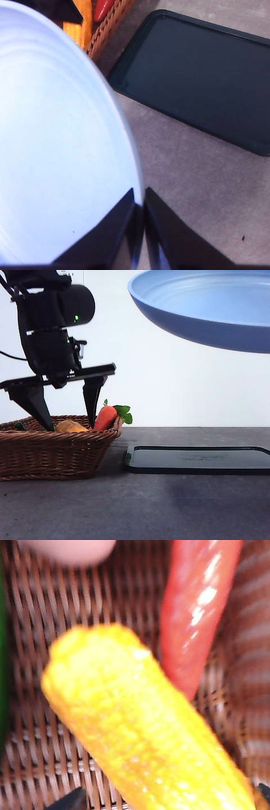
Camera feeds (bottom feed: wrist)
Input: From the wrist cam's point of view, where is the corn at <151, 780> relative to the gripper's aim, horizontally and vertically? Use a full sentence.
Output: In the wrist camera view, aligning the jaws with the corn at <151, 780> takes a move of 9 mm to the left and 3 mm up.
